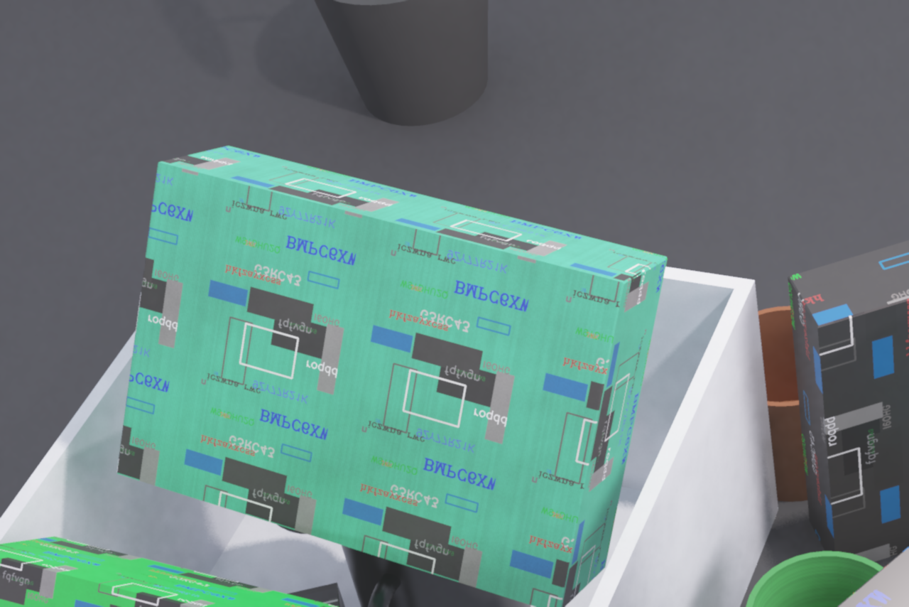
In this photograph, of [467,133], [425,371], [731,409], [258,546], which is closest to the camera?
[425,371]

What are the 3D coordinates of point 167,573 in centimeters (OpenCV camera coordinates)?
(-12.8, 12.0, 91.9)

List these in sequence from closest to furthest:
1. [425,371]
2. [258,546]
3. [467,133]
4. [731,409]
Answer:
1. [425,371]
2. [731,409]
3. [258,546]
4. [467,133]

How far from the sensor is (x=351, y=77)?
1448 mm

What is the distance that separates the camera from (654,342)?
1.064m

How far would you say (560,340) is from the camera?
34.81 inches

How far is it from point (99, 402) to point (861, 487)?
1.269 ft

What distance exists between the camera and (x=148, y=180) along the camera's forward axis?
144.8 centimetres

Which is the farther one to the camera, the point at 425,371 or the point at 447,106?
the point at 447,106

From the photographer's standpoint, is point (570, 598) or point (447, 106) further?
point (447, 106)

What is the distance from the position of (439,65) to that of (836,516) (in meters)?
0.481

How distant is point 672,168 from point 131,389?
19.87 inches

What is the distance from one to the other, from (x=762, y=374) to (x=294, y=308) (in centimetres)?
26.4

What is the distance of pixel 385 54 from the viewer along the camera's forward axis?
54.59 inches

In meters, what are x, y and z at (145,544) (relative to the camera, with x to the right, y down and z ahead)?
(-0.163, 0.128, 1.095)

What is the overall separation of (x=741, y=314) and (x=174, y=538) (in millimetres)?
337

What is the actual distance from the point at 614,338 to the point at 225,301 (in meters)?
0.184

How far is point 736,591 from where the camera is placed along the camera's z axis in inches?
42.23

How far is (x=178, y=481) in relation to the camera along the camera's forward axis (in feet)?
3.178

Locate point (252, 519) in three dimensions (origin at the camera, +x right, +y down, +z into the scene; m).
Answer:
(-0.116, 0.124, 1.188)

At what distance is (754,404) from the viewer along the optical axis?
105.0 cm

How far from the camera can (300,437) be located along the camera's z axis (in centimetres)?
94.0
